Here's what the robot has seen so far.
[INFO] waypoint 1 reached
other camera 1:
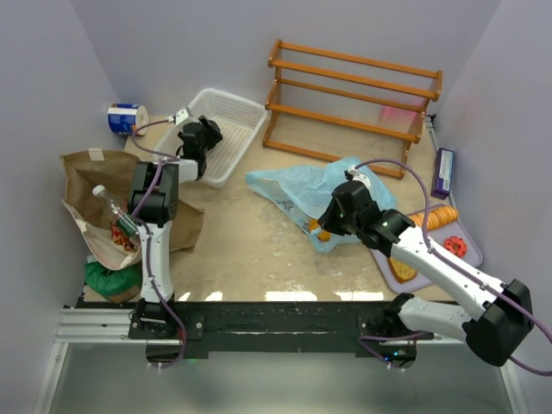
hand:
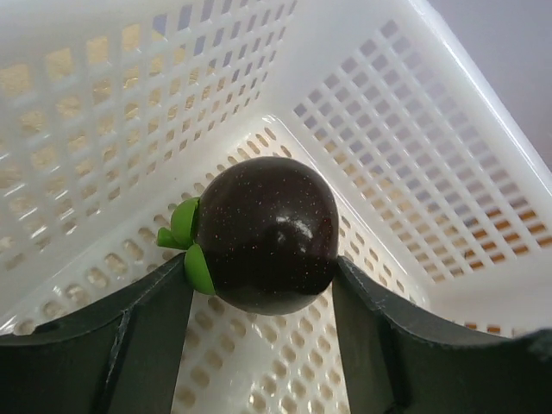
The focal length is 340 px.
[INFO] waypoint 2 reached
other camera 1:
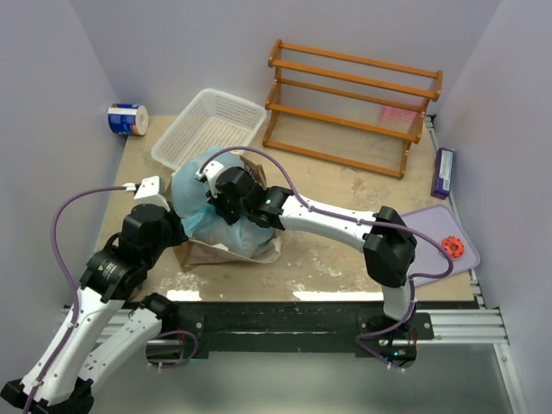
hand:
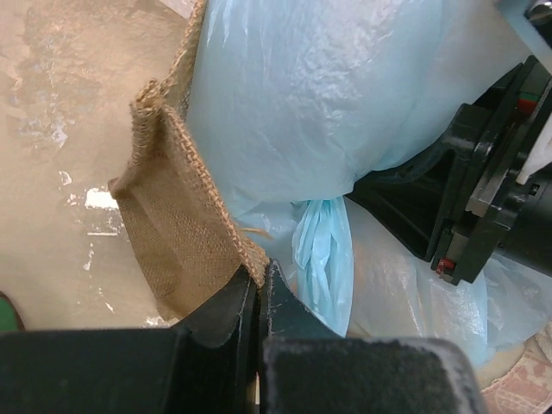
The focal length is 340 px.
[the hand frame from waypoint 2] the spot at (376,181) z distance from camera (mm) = 199
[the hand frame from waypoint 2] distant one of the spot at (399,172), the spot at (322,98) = spot at (399,172)
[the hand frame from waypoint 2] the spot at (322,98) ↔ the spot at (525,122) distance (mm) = 81
